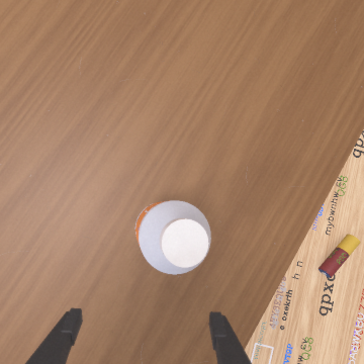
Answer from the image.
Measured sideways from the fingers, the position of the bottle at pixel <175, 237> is 1.6 cm right.
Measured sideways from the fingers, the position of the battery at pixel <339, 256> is 18.9 cm right.
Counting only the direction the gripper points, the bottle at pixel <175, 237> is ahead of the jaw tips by 4.7 cm.
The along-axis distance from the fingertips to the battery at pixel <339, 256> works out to 15.3 cm.
